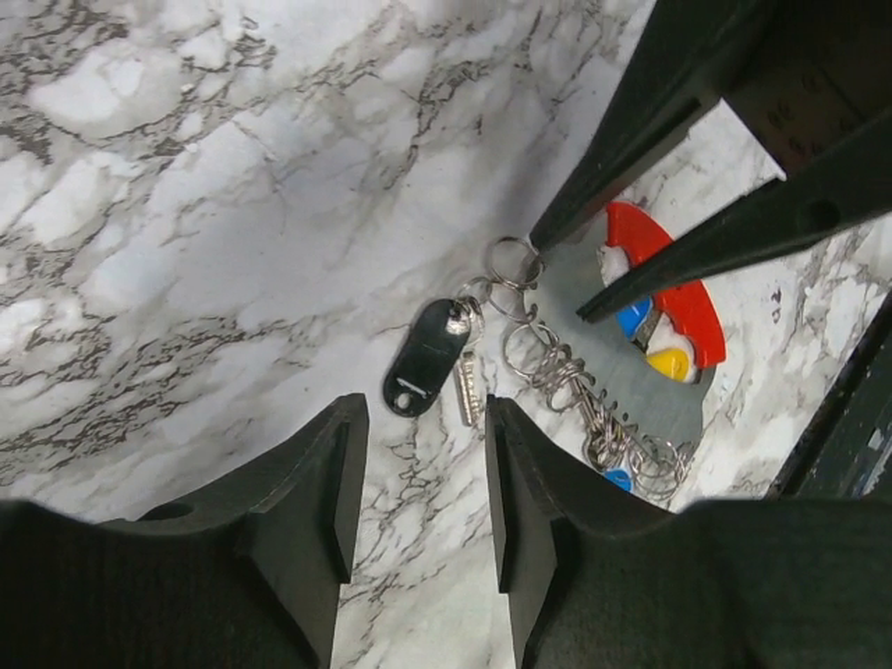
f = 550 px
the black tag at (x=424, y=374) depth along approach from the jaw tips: 4.6 centimeters
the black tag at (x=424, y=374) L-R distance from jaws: 0.3 centimeters to the left
